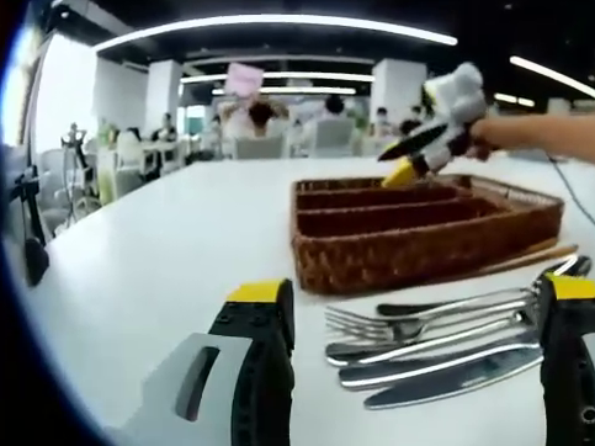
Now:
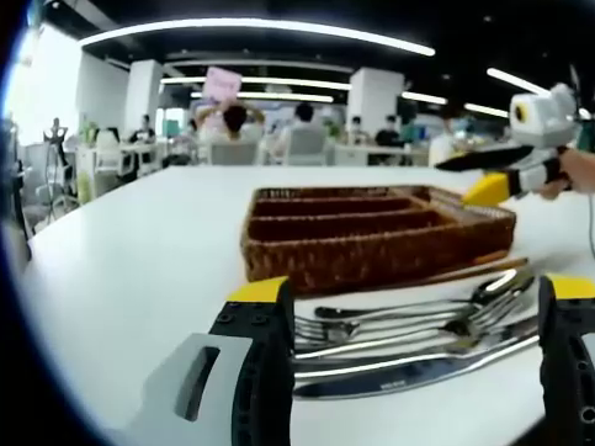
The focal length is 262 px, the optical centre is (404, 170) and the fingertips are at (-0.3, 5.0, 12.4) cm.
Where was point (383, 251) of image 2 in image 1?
[439, 243]
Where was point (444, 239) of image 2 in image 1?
[496, 228]
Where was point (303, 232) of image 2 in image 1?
[355, 225]
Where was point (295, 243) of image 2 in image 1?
[354, 237]
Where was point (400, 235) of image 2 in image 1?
[457, 225]
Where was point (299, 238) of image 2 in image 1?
[356, 232]
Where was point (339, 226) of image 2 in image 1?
[390, 217]
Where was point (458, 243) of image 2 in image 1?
[510, 231]
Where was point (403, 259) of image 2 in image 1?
[458, 250]
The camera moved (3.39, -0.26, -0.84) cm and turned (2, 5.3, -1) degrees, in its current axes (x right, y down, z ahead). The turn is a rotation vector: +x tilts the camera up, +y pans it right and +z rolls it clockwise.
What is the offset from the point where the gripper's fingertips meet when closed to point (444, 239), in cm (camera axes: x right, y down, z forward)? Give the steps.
Match in image 1: (496, 228)
Lens distortion: too large to triangulate
Depth: about 27.8 cm
Right of the camera: about 4.3 cm
Down from the camera: about 7.5 cm
From the fingertips = (right, down, depth) - fingertips = (4.3, 7.5, 27.8) - (-0.3, 5.0, 12.4) = (4.6, 2.5, 15.4) cm
Between the fingers? no
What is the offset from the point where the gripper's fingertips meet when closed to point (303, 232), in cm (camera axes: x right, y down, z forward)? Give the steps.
Match in image 1: (355, 225)
Lens distortion: too large to triangulate
Depth: about 29.0 cm
Right of the camera: about -12.1 cm
Down from the camera: about 7.3 cm
From the fingertips = (right, down, depth) - fingertips = (-12.1, 7.3, 29.0) - (-0.3, 5.0, 12.4) = (-11.8, 2.3, 16.6) cm
Between the fingers? no
